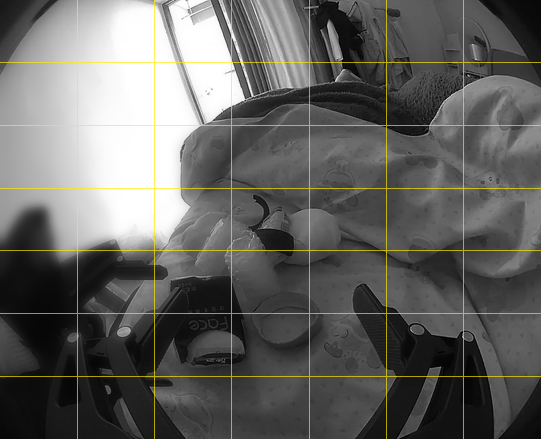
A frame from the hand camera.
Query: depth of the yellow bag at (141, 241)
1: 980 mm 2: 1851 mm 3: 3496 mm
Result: 1: 980 mm
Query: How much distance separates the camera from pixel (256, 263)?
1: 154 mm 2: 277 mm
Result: 1: 154 mm
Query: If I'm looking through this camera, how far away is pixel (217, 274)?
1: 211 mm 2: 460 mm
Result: 1: 211 mm
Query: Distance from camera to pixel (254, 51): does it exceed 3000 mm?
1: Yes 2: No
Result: 2: No
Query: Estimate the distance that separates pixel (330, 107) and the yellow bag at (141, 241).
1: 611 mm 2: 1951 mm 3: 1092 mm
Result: 3: 1092 mm
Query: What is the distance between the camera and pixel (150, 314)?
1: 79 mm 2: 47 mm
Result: 1: 79 mm
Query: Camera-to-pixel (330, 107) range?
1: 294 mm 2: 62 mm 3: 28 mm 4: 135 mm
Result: 1: 294 mm
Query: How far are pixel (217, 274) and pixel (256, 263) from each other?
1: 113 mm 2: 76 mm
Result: 2: 76 mm
